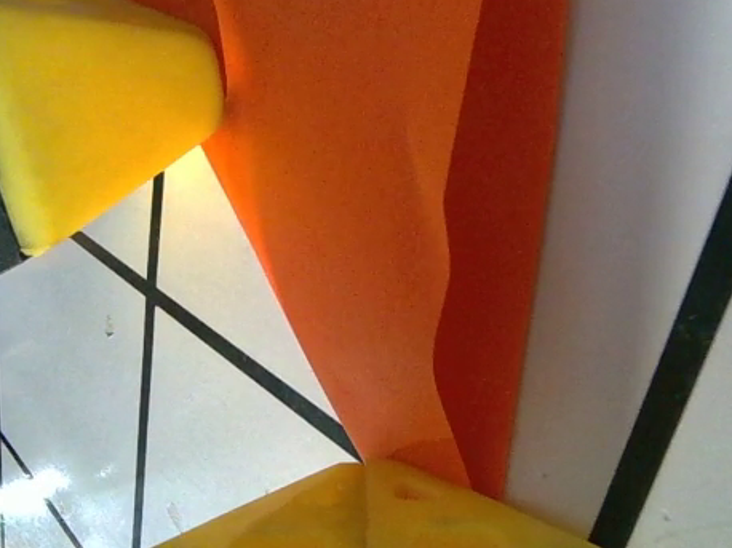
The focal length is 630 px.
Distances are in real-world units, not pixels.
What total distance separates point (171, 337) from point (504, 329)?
8.1cm

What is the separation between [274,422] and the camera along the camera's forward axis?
113mm

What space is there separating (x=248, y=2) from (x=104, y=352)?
10.0cm

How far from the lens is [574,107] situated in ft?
0.22

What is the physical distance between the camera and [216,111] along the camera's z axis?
4.04 inches

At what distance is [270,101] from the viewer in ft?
0.30

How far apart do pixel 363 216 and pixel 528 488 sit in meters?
0.04

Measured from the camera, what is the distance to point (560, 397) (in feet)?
0.24

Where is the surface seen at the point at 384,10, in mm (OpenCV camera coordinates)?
(2, -32, 76)

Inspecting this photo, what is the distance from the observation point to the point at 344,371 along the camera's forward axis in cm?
9.4

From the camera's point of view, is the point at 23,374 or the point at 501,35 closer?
the point at 501,35

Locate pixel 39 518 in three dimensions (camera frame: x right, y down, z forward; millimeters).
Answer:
(-112, 84, 214)

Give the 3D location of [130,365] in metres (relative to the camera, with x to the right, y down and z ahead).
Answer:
(-0.056, 0.021, 0.148)

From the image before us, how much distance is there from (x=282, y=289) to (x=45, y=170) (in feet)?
0.13

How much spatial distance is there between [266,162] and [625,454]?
0.205 ft

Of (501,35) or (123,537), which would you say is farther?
(123,537)

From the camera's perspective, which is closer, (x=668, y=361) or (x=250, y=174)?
(x=668, y=361)

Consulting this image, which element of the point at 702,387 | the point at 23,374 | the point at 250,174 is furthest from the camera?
the point at 23,374

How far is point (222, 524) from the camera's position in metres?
0.07

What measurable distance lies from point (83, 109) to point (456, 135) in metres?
0.05

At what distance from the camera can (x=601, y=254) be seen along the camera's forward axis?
6.8 centimetres

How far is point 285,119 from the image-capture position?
0.296 feet

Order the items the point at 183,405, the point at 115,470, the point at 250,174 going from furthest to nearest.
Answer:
the point at 115,470, the point at 183,405, the point at 250,174
